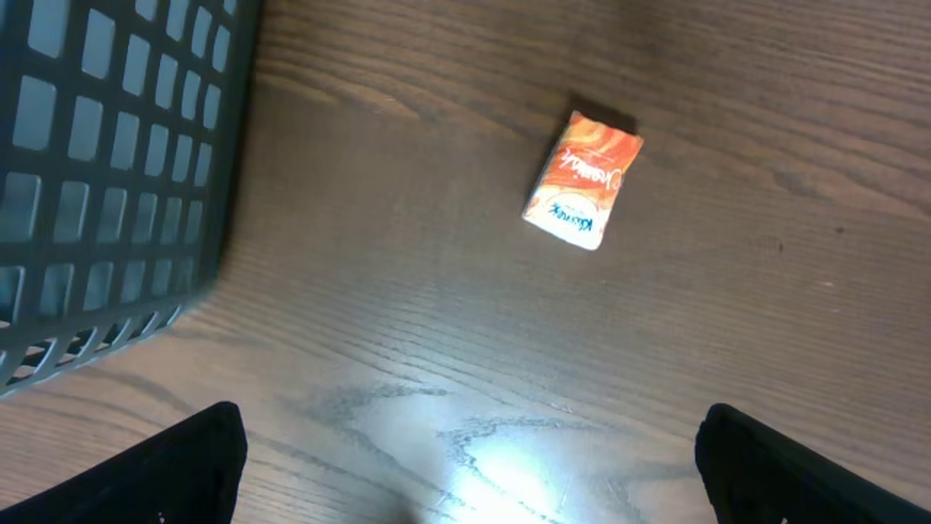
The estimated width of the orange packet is 46 mm.
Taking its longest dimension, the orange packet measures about 72 mm.
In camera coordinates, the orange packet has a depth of 284 mm.
